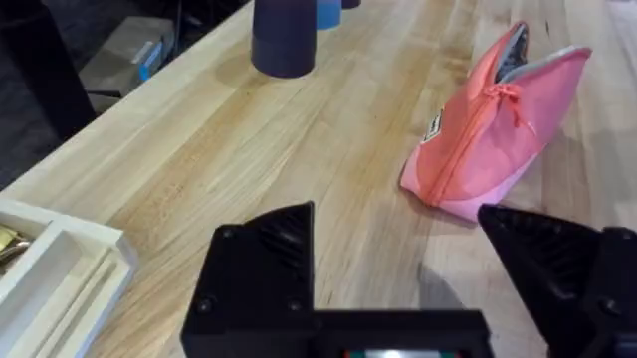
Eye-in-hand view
Q1. I'd like to know the width of the pouch. Answer in a sentence.
A1. The pouch has a width of 9.1 cm.

Q2. How far are the counter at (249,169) and the dark blue cylindrical cup at (284,35) from each other? Reply in plain English.
A2. Straight-line distance, the counter to the dark blue cylindrical cup: 15.6 cm.

Q3. which of the pouch and the dark blue cylindrical cup does the camera see from farther away
Answer in a sentence.
A3. Given the pouch and the dark blue cylindrical cup, the farther one from the lens is the dark blue cylindrical cup.

Q4. Compute the depth of the counter in camera coordinates. Answer in a sentence.
A4. The camera depth at the counter is 31.8 cm.

